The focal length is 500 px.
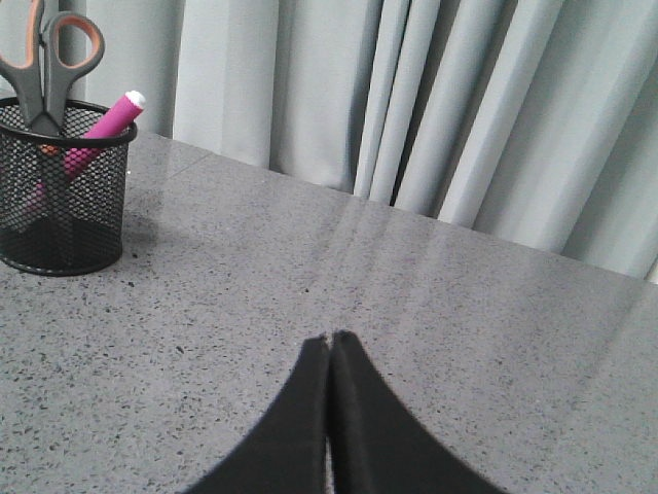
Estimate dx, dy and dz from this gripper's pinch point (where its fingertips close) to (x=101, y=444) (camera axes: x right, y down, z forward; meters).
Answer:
(-0.108, 0.064, 0.117)

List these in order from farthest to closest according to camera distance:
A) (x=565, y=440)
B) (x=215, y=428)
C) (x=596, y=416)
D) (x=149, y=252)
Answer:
(x=149, y=252) → (x=596, y=416) → (x=565, y=440) → (x=215, y=428)

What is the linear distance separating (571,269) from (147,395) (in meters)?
0.491

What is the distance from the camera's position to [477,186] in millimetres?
624

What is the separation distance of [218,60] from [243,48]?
1.36 inches

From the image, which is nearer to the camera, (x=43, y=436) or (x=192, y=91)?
(x=43, y=436)

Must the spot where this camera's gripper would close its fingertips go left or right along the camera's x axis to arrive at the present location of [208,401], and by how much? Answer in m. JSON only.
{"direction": "left", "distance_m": 0.068}

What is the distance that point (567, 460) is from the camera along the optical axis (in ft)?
0.989

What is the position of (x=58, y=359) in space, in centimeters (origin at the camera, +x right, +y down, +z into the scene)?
(-14.7, 6.6, 27.2)

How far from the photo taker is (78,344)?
28.5cm

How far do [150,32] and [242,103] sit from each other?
0.451 feet

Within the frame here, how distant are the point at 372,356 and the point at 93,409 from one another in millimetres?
173

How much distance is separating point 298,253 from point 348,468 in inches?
15.24

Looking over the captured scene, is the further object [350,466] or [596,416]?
[596,416]

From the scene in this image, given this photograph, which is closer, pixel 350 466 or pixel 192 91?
pixel 350 466

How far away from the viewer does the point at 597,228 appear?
0.632m

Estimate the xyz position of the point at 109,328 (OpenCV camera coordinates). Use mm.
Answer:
(-134, 55, 303)

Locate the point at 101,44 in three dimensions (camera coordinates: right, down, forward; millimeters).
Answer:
(-175, -144, 383)

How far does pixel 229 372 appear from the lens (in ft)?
0.973

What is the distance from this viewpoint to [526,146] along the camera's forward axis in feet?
2.000

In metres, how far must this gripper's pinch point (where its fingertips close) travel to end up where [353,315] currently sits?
0.268

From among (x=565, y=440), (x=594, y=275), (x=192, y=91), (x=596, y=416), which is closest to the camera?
(x=565, y=440)

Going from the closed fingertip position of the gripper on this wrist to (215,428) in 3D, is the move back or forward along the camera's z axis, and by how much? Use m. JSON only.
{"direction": "forward", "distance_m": 0.141}

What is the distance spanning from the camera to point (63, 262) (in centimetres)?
33.6

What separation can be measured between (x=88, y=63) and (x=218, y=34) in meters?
0.241

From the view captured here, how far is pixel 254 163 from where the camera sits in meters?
0.649

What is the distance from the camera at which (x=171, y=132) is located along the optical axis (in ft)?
2.188
